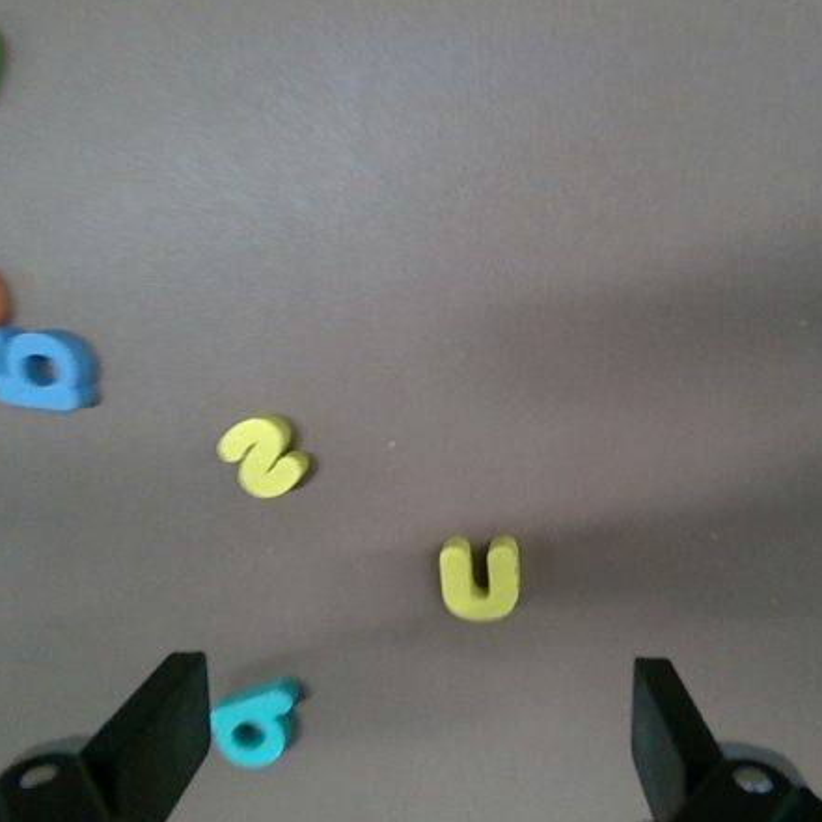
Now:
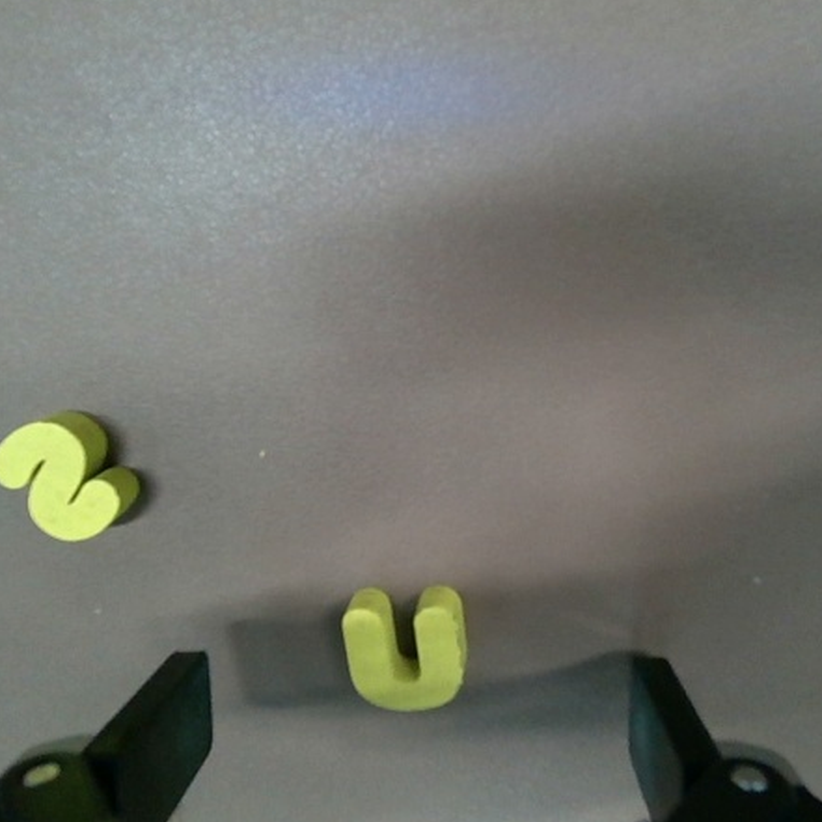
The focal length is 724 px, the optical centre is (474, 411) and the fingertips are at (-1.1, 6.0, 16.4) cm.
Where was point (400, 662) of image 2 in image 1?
[475, 587]
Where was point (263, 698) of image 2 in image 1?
[381, 610]
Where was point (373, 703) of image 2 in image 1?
[456, 615]
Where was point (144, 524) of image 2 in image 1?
[312, 487]
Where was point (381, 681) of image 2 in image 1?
[462, 599]
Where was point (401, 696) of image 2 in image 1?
[476, 610]
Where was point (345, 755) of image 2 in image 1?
[435, 653]
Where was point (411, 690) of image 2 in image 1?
[482, 606]
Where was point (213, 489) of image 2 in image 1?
[359, 466]
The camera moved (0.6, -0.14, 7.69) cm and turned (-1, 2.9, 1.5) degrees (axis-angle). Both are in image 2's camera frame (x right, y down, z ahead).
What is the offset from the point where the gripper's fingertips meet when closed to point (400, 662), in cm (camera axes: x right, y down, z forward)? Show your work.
Match in image 1: (475, 587)
Lens distortion: small
Corrected for the turn = (475, 587) rotated by (1, -2.9, -1.5) degrees = (443, 574)
Shift in y = 574 - 662 = -88 px
Pixels from centre = 574 - 411 = 163 px
Depth = (focal length * move down - pixels from centre * move ahead) / shift = (724 * (-0.14) - 163 * 7.69) / (-88) = (-101.36 - 1253.47) / (-88) = -1354.83 / (-88) = 15.4 cm
Right of the camera = (x - centre x) * depth / focal length = (400 - 474) * 15.4 / 724 = -1.6 cm
Down from the camera = (y - centre y) * depth / focal length = (662 - 411) * 15.4 / 724 = 5.3 cm
From the fingertips = (right, down, depth) - fingertips = (-1.6, 5.3, 15.4) - (-1.1, 6.0, 16.4) = (-0.5, -0.7, -1.0) cm
Would the fingertips close on that exact spot? yes
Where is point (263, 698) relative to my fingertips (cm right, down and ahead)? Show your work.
Match in image 1: (381, 610)
Lens distortion: small
Corrected for the turn = (381, 610) rotated by (1, -2.9, -1.5) degrees = (349, 601)
Shift in y = 601 - 698 = -97 px
Pixels from centre = 601 - 411 = 190 px
Depth = (focal length * move down - pixels from centre * move ahead) / shift = (724 * (-0.14) - 190 * 7.69) / (-97) = (-101.36 - 1461.1) / (-97) = -1562.46 / (-97) = 16.1 cm
Right of the camera = (x - centre x) * depth / focal length = (263 - 474) * 16.1 / 724 = -4.7 cm
Down from the camera = (y - centre y) * depth / focal length = (698 - 411) * 16.1 / 724 = 6.4 cm
From the fingertips = (right, down, depth) - fingertips = (-4.7, 6.4, 16.1) - (-1.1, 6.0, 16.4) = (-3.6, 0.4, -0.3) cm
Would the fingertips close on that exact spot? maybe
